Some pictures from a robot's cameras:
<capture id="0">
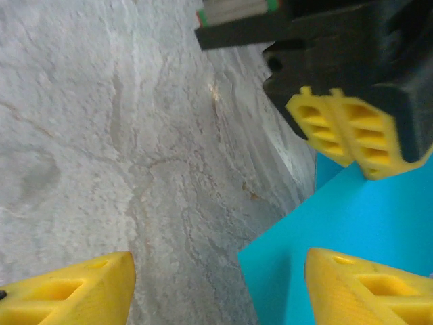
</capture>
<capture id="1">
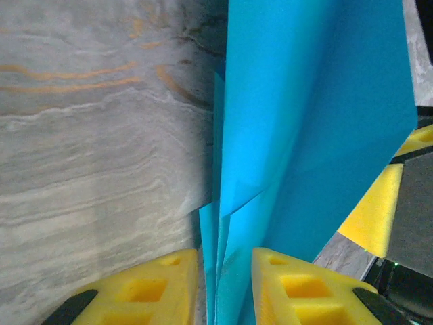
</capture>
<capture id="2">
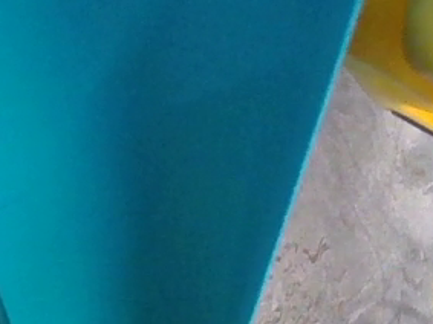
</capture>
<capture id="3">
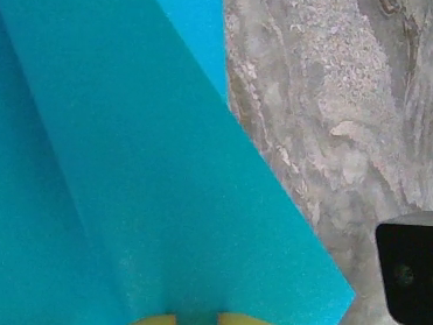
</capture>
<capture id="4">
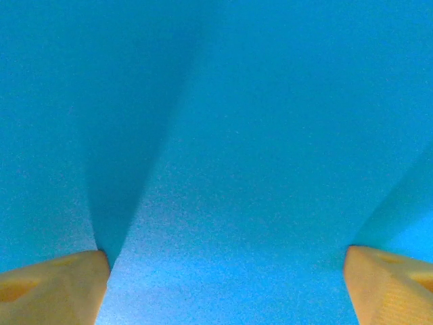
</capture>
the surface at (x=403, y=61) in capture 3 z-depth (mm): 238
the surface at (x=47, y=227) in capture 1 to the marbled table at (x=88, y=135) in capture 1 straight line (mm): 23
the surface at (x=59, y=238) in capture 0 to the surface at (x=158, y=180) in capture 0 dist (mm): 51
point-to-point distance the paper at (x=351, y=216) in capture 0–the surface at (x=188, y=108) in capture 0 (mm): 103
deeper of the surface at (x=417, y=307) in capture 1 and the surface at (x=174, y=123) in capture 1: surface at (x=417, y=307) in capture 1
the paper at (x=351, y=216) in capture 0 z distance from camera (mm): 112
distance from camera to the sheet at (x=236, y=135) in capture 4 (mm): 74
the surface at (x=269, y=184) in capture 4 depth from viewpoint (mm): 80
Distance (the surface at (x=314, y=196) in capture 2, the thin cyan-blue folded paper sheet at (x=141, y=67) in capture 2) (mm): 88
